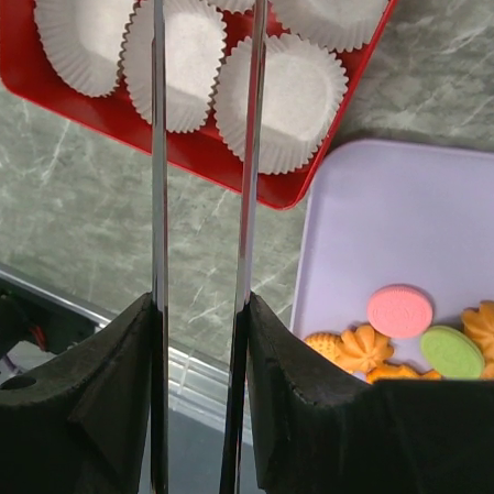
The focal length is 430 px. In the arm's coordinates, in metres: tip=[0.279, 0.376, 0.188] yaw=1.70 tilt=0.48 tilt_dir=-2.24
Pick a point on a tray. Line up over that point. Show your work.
Tray: pixel (199, 152)
Spot straight below the gripper: (291, 165)
Offset right in the image ≈ -0.056 m
Offset up in the image ≈ 0.007 m
Image right, in the arm's axes = (cos(yaw), sin(yaw)) = (cos(1.70), sin(1.70)) = (-0.129, 0.992)
Image up, in the arm's axes = (-sin(yaw), cos(yaw)) = (-0.992, -0.129)
Move = offset right * image right + offset up * image up = -0.056 * (-0.129, 0.992) + 0.007 * (-0.992, -0.129) = (0.000, -0.056) m
Goal = tip + move = (0.279, 0.376) + (0.000, -0.056) = (0.279, 0.320) m
Length of the move = sqrt(0.000^2 + (-0.056)^2) = 0.056 m
Lined up before moving (within 0.02 m)? 0.056 >= 0.02, so no
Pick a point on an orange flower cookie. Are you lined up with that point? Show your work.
Orange flower cookie: pixel (365, 348)
Spot straight below the gripper: (291, 165)
Offset right in the image ≈ 0.067 m
Offset up in the image ≈ -0.139 m
Image right, in the arm's axes = (cos(yaw), sin(yaw)) = (cos(1.70), sin(1.70)) = (-0.129, 0.992)
Image up, in the arm's axes = (-sin(yaw), cos(yaw)) = (-0.992, -0.129)
Move = offset right * image right + offset up * image up = 0.067 * (-0.129, 0.992) + (-0.139) * (-0.992, -0.129) = (0.129, 0.084) m
Goal = tip + move = (0.279, 0.376) + (0.129, 0.084) = (0.408, 0.460) m
Length of the move = sqrt(0.129^2 + 0.084^2) = 0.154 m
Lined up (within 0.02 m)? 0.154 >= 0.02, so no
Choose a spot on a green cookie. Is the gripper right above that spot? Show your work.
Green cookie: pixel (453, 355)
Spot straight below the gripper: (291, 165)
Offset right in the image ≈ 0.124 m
Offset up in the image ≈ -0.124 m
Image right, in the arm's axes = (cos(yaw), sin(yaw)) = (cos(1.70), sin(1.70)) = (-0.129, 0.992)
Image up, in the arm's axes = (-sin(yaw), cos(yaw)) = (-0.992, -0.129)
Move = offset right * image right + offset up * image up = 0.124 * (-0.129, 0.992) + (-0.124) * (-0.992, -0.129) = (0.107, 0.139) m
Goal = tip + move = (0.279, 0.376) + (0.107, 0.139) = (0.386, 0.515) m
Length of the move = sqrt(0.107^2 + 0.139^2) = 0.175 m
Lined up (within 0.02 m)? 0.175 >= 0.02, so no
